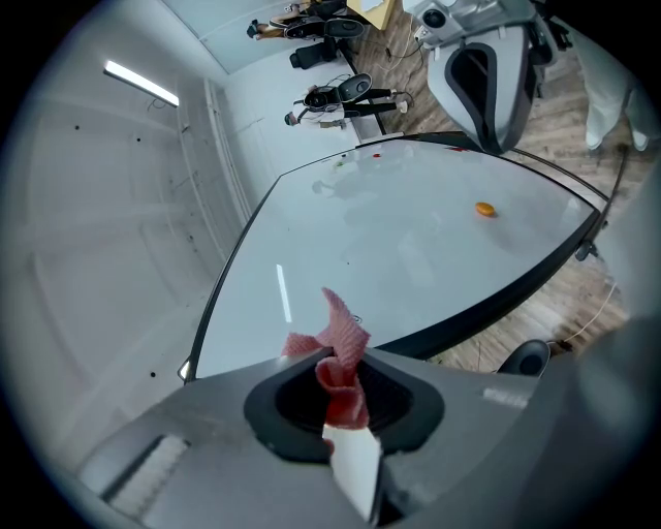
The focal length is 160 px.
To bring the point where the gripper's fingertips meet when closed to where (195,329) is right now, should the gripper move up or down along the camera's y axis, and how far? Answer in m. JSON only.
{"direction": "down", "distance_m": 0.849}

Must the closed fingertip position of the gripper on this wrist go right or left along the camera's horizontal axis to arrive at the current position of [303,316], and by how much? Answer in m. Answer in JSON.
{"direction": "left", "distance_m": 0.039}

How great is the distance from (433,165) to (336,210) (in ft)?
1.07

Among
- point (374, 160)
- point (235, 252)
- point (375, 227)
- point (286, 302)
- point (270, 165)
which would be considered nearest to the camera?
point (286, 302)

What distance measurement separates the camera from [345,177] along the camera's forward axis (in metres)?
0.45

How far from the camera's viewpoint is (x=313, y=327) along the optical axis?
0.472 ft

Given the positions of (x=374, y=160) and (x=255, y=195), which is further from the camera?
(x=255, y=195)

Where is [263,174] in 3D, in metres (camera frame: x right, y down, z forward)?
(-1.242, -1.685, 2.400)

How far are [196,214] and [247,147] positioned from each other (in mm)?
1581

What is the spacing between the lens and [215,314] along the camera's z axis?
0.648ft

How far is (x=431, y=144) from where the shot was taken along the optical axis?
578 mm

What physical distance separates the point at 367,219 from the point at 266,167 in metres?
2.99

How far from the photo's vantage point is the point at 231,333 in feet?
0.54

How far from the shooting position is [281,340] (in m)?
0.14

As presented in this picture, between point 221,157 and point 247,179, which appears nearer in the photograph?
point 221,157

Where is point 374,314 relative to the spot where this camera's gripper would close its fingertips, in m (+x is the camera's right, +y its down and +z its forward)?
(0.029, -0.011, 0.025)

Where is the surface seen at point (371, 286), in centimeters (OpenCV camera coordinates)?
(3.9, 1.9, 15.7)

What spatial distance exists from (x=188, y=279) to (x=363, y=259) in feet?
9.58

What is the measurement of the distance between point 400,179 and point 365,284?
1.026ft

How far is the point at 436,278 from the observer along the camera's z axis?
13.9 cm

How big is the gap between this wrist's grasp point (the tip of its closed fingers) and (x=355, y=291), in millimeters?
58

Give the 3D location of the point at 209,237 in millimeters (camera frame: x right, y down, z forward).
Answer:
(-2418, -608, 2535)

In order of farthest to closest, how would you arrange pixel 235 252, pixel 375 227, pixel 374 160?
1. pixel 374 160
2. pixel 235 252
3. pixel 375 227

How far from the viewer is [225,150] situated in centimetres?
191.1

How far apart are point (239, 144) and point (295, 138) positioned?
113.1cm

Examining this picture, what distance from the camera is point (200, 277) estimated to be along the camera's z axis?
2180mm
